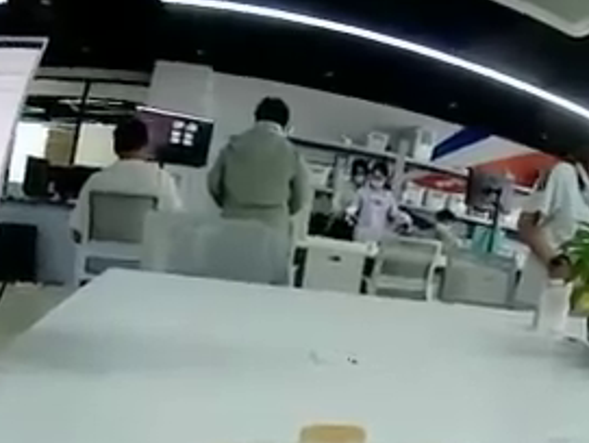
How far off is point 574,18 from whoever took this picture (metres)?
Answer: 2.543 m.
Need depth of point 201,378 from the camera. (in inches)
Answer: 21.1 in.
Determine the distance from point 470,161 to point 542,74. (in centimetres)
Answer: 192.6 cm.
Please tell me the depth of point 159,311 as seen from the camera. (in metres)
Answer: 0.829 m.
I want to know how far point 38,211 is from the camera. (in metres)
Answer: 4.229 m.
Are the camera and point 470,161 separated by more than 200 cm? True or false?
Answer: True.
